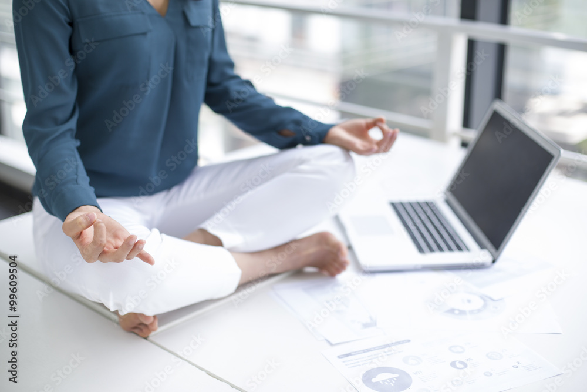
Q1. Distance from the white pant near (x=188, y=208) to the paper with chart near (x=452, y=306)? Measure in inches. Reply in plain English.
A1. Straight-line distance, the paper with chart near (x=452, y=306) to the white pant near (x=188, y=208): 18.1 inches.

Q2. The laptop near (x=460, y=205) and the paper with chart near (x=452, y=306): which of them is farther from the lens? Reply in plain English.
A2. Given the laptop near (x=460, y=205) and the paper with chart near (x=452, y=306), the farther one from the lens is the laptop.

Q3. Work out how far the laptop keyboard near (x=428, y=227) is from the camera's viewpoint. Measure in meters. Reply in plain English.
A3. Looking through the camera, the laptop keyboard near (x=428, y=227) is about 1.443 meters away.

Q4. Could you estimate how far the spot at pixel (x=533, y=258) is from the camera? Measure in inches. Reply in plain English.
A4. Looking through the camera, the spot at pixel (x=533, y=258) is about 53.5 inches away.

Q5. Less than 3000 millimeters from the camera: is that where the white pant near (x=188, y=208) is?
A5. yep

